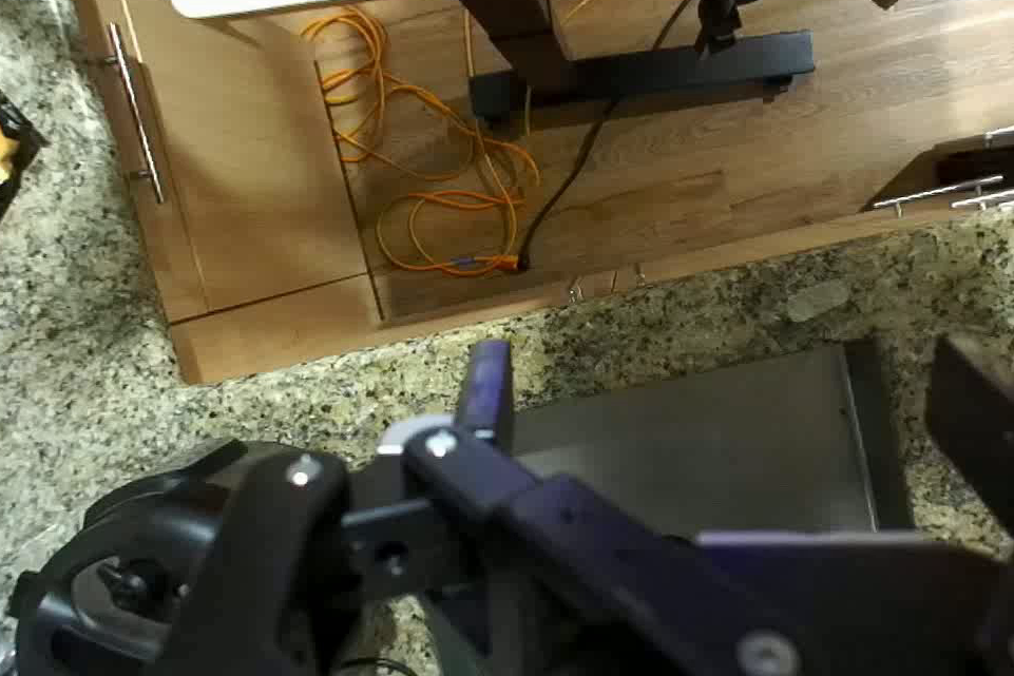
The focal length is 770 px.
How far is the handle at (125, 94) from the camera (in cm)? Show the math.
Real size ≈ 19.5 cm
Endpoints: (107, 30), (158, 204)
Size in pixels = sqrt((158 - 107)^2 + (204 - 30)^2) = 181 px
Depth = focal length * real size / size in pixels = 770 * 19.5 / 181 = 83.0 cm
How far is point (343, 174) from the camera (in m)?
1.573
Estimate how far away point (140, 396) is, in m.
0.805
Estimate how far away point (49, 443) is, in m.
0.816
